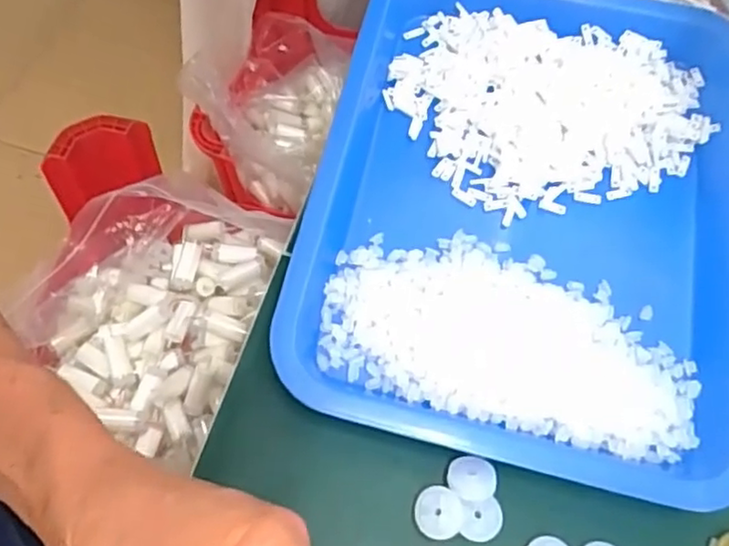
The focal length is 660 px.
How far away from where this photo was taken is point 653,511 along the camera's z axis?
0.314 m

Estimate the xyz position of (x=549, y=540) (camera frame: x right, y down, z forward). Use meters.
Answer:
(0.080, 0.115, 0.298)

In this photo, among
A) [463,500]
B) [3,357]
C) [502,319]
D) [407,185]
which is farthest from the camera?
[407,185]

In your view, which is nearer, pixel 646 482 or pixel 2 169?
pixel 646 482

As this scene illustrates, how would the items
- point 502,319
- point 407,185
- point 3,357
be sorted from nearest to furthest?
point 3,357, point 502,319, point 407,185

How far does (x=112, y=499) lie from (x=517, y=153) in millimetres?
261

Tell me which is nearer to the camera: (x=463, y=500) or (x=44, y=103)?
(x=463, y=500)

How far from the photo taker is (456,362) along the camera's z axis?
323mm

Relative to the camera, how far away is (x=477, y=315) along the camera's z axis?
13.16 inches

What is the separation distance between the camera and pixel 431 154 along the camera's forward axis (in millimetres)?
378

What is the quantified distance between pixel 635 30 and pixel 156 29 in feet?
4.562

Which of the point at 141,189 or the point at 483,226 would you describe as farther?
the point at 141,189

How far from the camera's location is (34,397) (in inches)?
10.22

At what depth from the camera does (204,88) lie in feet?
2.562

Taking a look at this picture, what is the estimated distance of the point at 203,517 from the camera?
0.232 metres

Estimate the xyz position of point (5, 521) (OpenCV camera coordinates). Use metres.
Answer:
(-0.190, 0.131, 0.351)

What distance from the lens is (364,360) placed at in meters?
0.329

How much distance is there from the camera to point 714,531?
31.0cm

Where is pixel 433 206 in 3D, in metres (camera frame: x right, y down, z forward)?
(0.038, -0.037, 0.367)

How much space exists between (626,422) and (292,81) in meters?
0.777

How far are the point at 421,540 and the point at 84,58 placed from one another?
1638 mm

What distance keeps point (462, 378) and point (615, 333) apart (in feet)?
0.272

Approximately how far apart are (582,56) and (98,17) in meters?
1.498
